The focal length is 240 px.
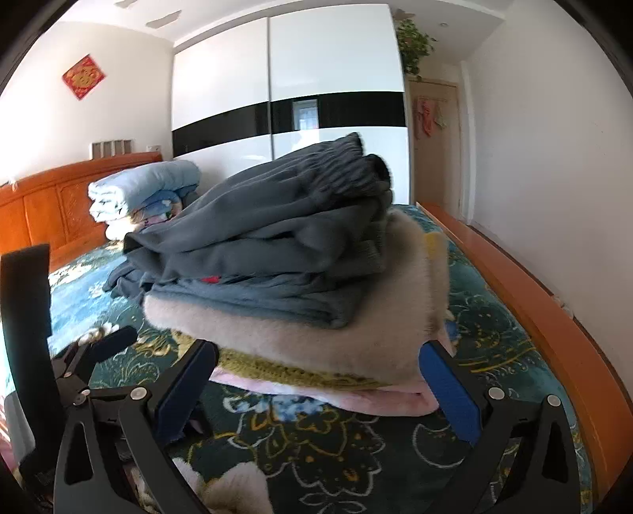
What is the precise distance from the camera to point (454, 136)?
234.7cm

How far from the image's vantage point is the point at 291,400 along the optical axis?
0.231 metres

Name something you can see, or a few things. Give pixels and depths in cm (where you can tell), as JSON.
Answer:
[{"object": "orange bed rail", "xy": [533, 316]}, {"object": "fluffy cream sweater", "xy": [316, 336], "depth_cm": 17.0}, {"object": "pink garment", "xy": [385, 403], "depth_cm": 20.1}, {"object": "dark green floral cover", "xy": [316, 435], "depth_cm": 18.9}, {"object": "orange wooden headboard", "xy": [47, 206]}, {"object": "white wardrobe", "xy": [288, 99], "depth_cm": 148.4}]

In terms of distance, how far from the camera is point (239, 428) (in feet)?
0.636

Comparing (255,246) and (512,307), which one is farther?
(512,307)

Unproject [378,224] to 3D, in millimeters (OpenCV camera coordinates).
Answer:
(52, -39, 194)

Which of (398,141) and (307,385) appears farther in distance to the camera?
(398,141)

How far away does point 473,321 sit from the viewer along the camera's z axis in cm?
31.8

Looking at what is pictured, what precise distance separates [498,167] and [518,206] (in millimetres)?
523

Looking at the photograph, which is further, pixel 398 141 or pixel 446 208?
pixel 446 208

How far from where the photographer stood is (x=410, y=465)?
14.7cm

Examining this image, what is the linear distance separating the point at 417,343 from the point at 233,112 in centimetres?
212.0

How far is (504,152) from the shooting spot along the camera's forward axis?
1.586 meters

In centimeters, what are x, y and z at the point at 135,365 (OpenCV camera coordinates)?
(-25.4, 13.1, 25.5)

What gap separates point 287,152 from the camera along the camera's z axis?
5.456 ft

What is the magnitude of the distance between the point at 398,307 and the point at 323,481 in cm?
15.6

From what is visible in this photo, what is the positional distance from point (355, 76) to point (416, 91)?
5.045 ft

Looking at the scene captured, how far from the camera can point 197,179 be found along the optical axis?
4.968 feet
